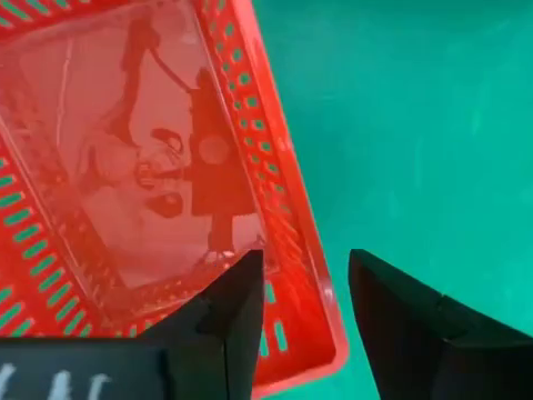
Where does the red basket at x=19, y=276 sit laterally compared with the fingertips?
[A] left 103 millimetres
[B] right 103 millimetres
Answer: [A] left 103 millimetres
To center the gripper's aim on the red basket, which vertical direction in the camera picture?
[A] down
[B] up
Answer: [A] down
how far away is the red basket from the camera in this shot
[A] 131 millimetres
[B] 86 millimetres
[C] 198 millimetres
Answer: [A] 131 millimetres
